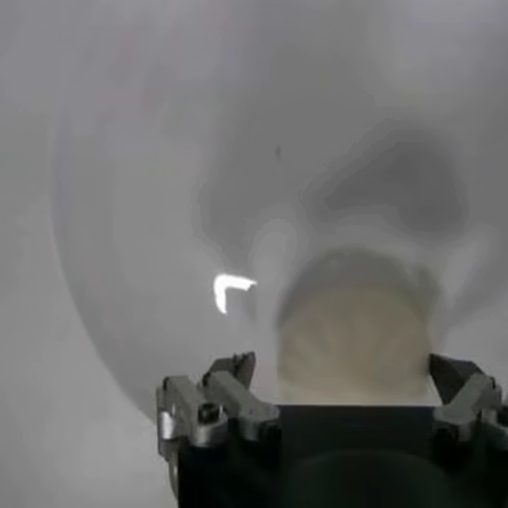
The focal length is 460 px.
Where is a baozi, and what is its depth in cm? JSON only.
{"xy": [354, 334], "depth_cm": 25.4}
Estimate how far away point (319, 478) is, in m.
0.131
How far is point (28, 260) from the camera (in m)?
0.252
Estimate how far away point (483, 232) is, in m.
0.241
